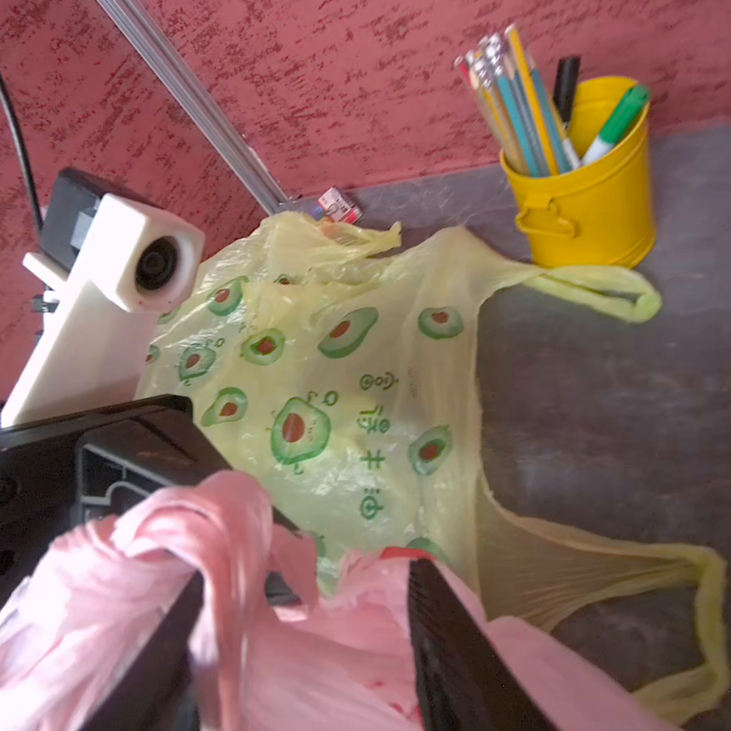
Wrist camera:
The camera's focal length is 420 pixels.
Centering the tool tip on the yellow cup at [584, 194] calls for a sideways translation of 19.4 cm right.
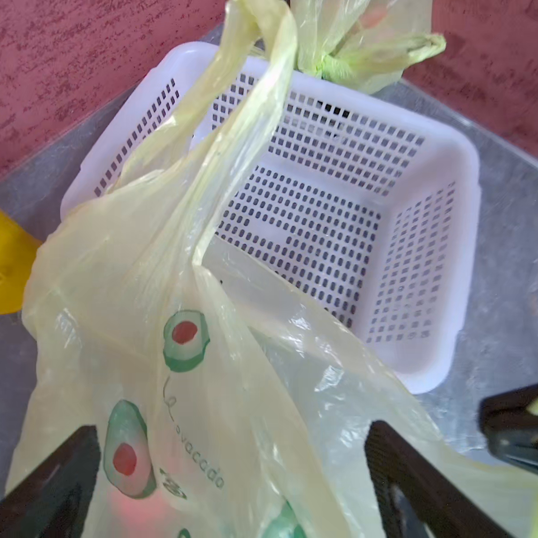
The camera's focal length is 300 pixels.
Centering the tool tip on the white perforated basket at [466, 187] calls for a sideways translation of 22.7 cm right.
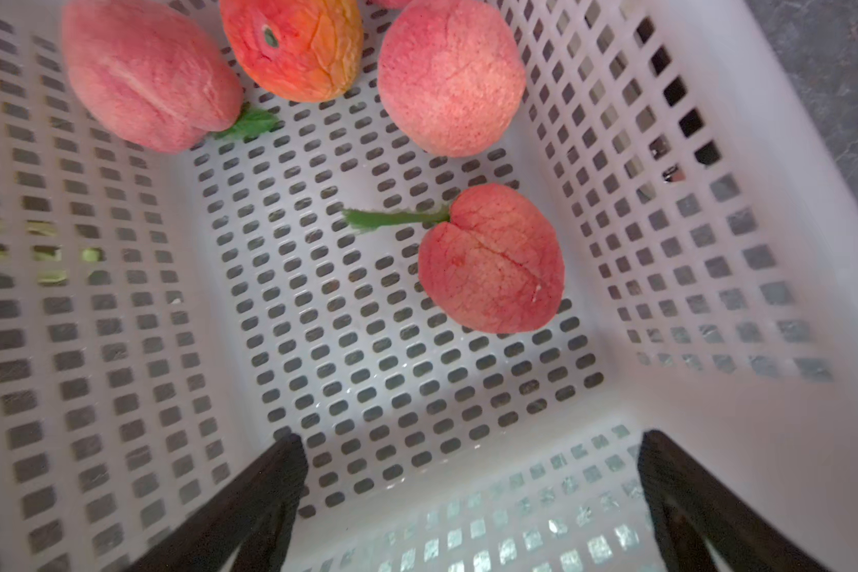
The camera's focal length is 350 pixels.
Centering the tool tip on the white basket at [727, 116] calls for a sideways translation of 7.1 cm right.
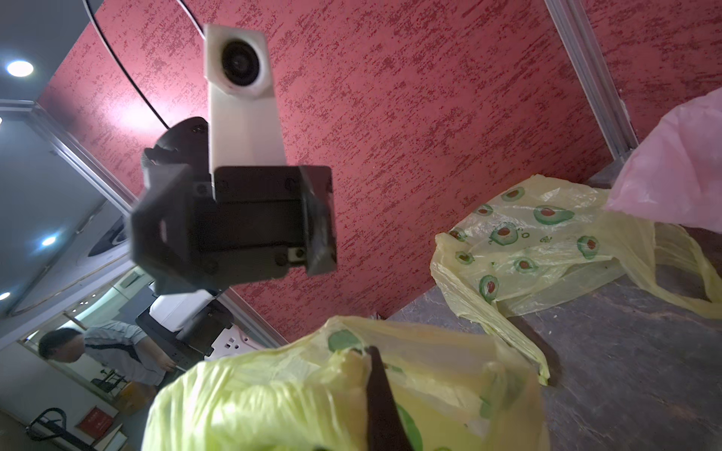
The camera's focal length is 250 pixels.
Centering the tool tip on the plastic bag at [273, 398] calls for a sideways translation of 2.1 cm left.
